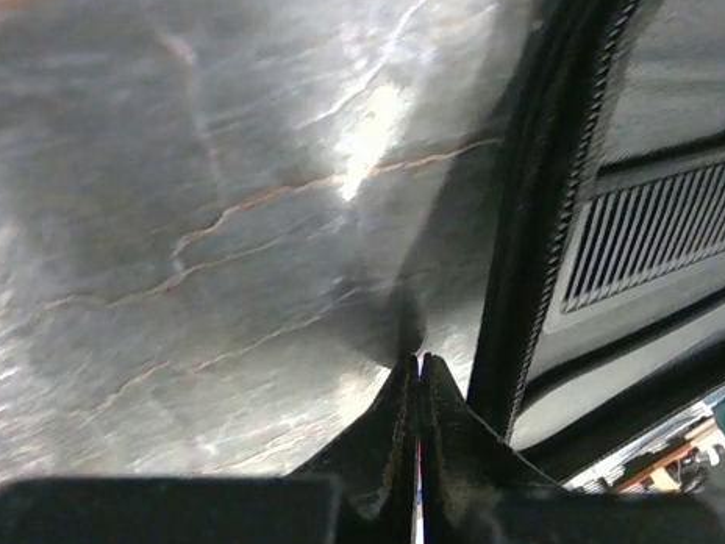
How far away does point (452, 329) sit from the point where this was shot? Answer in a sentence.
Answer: The range from the camera to point (452, 329) is 0.145 m.
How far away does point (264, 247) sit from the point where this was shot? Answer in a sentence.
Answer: The range from the camera to point (264, 247) is 0.088 m.
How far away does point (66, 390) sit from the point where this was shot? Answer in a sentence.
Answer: The range from the camera to point (66, 390) is 0.094 m.
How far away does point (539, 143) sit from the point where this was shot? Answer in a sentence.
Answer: The range from the camera to point (539, 143) is 0.086 m.
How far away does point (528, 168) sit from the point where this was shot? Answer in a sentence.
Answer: The range from the camera to point (528, 168) is 0.089 m.
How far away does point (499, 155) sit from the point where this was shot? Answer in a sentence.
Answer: The range from the camera to point (499, 155) is 0.095 m.
